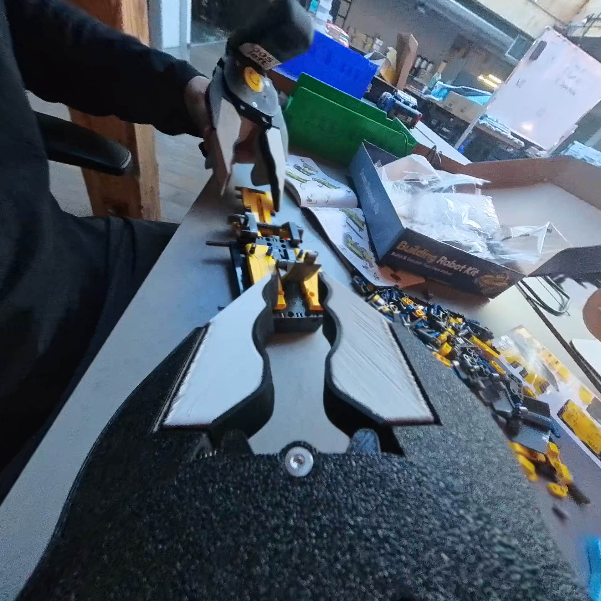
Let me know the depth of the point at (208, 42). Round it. The point at (208, 42) sits about 4.9 m away.
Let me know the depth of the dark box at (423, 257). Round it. The dark box at (423, 257) sits about 0.3 m away.
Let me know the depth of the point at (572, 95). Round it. The point at (572, 95) sits about 2.2 m away.
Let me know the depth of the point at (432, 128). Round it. The point at (432, 128) sits about 3.4 m away.
